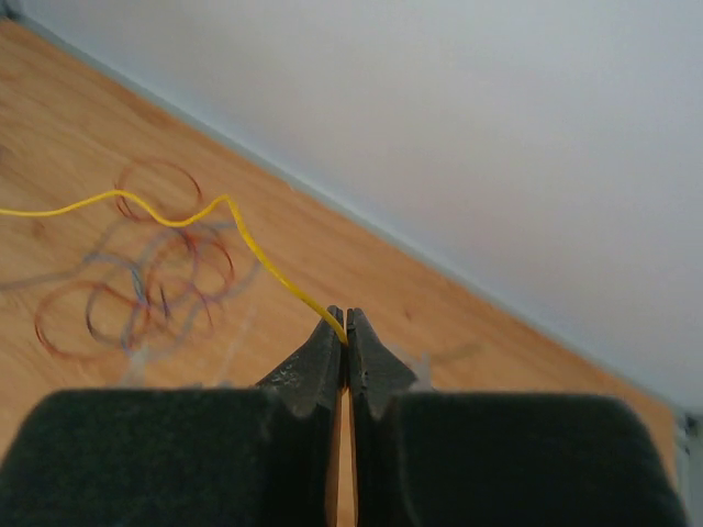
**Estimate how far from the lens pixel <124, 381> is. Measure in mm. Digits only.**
416

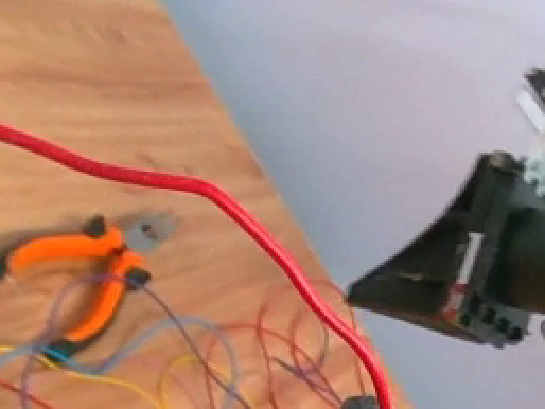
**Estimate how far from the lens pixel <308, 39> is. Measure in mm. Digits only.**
777

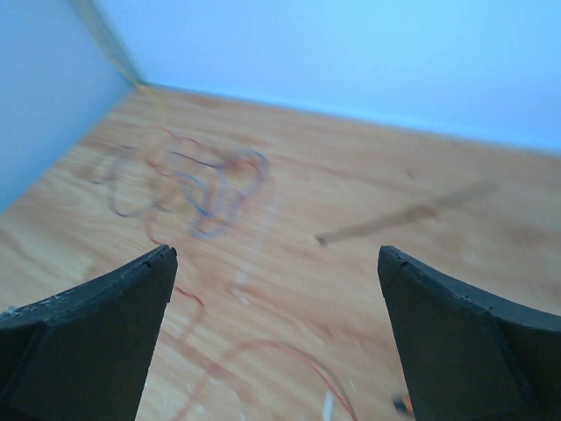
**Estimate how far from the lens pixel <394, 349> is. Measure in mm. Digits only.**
360

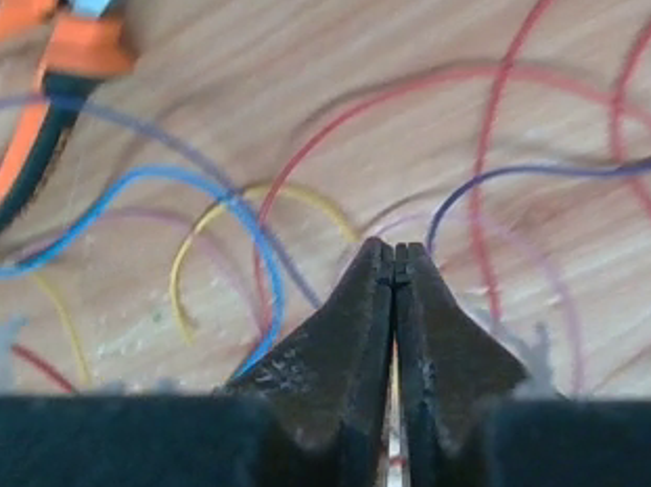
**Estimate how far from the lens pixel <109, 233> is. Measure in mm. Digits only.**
265

